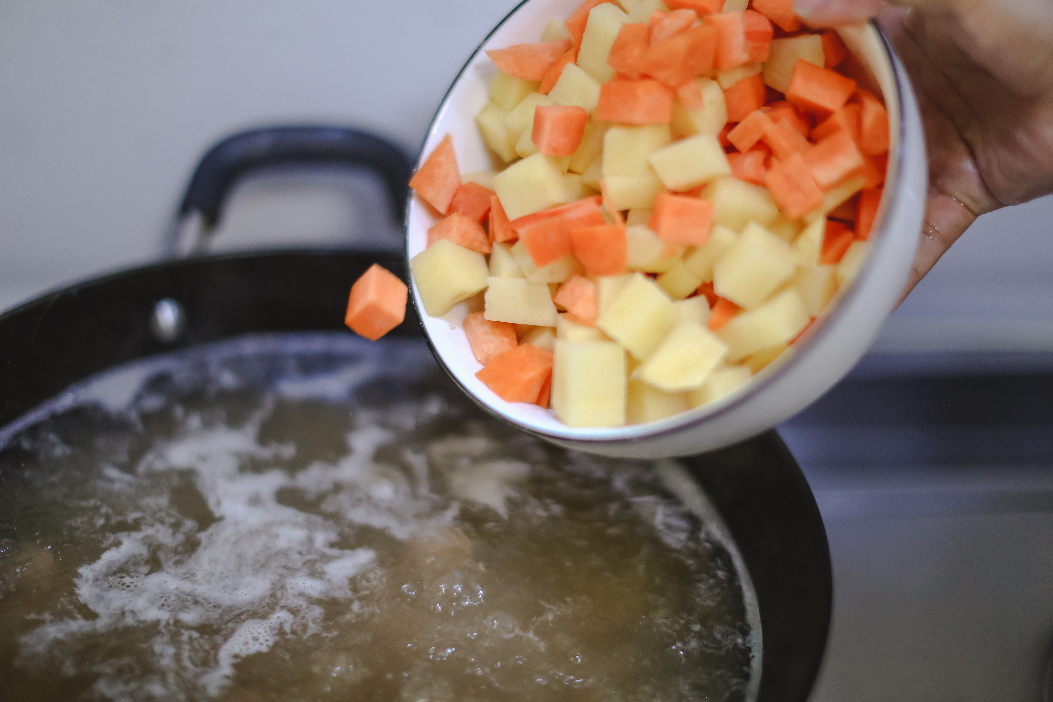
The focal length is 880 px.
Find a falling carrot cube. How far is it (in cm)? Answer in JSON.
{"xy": [376, 303], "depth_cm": 23.5}
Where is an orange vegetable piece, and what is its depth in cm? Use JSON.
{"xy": [529, 58], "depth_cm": 24.0}
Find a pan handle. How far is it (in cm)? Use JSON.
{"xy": [281, 153], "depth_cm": 34.4}
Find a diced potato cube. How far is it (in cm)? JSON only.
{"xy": [682, 358], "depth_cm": 20.4}
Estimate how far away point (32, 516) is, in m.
0.292
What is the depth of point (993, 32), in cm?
22.2
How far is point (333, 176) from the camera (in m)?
0.380
